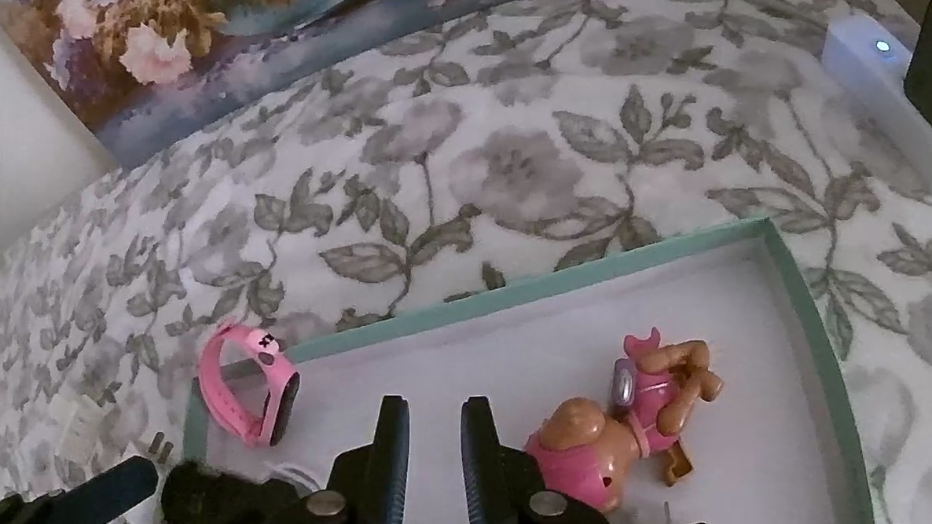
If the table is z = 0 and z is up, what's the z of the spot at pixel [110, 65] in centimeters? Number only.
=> 11.3
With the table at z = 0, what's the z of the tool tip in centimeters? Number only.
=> 7.4
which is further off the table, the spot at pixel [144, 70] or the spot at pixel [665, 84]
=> spot at pixel [144, 70]
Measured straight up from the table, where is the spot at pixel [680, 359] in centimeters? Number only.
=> 2.4
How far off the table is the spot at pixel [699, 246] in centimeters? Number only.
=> 2.2
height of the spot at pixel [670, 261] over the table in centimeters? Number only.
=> 1.8
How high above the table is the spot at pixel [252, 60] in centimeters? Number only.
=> 3.6
